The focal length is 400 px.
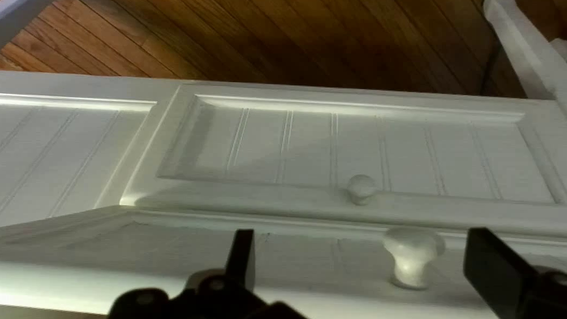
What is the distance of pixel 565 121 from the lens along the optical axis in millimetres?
415

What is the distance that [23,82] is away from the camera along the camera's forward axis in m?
0.533

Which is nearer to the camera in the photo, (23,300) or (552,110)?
(23,300)

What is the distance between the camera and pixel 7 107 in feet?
1.700

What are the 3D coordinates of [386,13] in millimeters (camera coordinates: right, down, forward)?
(228, -322, 881)

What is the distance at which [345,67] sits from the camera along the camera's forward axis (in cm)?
96.0

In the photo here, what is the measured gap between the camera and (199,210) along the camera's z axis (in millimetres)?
365

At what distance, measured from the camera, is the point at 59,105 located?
0.512m

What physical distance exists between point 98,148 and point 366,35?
0.668m

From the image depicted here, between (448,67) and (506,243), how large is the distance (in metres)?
0.910

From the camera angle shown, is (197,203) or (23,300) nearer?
(23,300)

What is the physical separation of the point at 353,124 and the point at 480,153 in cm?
13.1

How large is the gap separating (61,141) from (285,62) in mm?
600

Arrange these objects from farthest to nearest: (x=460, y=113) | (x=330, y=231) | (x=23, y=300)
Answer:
(x=460, y=113), (x=330, y=231), (x=23, y=300)

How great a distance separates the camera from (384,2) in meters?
0.868

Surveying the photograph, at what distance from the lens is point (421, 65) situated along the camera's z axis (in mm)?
949

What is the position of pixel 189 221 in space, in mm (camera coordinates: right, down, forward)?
(-83, 55, 348)

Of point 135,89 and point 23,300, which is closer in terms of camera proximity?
point 23,300

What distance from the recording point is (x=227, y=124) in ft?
1.455

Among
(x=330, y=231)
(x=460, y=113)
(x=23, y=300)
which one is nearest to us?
(x=23, y=300)

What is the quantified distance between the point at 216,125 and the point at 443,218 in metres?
0.254

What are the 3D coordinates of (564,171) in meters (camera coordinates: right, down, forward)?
(0.265, 0.011, 0.368)

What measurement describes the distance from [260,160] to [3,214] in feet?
0.847
